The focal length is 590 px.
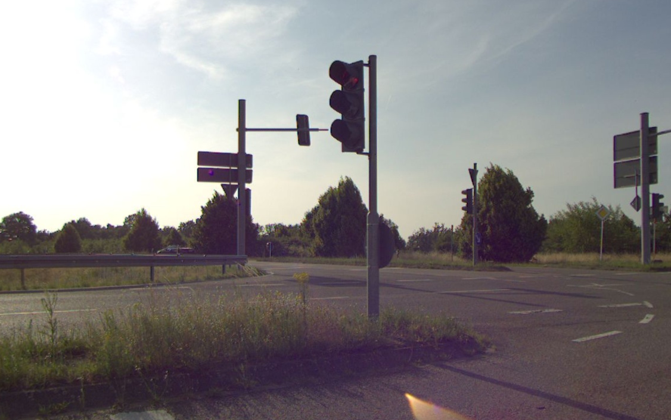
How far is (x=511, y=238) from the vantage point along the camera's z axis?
47.6 meters

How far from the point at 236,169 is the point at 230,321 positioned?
1969cm

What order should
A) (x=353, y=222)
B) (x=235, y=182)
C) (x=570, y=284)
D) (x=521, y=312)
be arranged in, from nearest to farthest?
1. (x=521, y=312)
2. (x=570, y=284)
3. (x=235, y=182)
4. (x=353, y=222)

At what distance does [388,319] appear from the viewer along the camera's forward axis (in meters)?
8.14

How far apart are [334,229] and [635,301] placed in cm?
4186

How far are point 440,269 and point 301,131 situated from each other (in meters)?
8.85

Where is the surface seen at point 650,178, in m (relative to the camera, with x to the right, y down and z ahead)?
(15.16, -1.46, 30.54)

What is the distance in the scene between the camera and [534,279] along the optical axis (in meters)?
19.3

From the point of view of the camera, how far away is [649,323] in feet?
34.1

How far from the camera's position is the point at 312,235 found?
185ft

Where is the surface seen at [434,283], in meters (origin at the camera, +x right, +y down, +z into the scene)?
(2.75, 2.00, 16.92)

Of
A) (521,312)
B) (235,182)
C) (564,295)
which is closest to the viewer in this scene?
(521,312)

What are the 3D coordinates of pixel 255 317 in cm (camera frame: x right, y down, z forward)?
(-90, 117, 656)

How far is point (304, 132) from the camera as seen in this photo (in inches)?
1079

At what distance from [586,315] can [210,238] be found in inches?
2191

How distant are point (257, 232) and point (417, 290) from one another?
2093 inches

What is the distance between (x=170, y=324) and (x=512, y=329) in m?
5.47

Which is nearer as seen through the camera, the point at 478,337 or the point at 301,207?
the point at 478,337

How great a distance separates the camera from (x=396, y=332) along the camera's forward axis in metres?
7.61

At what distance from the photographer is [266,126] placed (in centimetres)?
2634

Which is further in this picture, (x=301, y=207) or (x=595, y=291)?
(x=301, y=207)

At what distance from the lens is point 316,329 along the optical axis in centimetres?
684
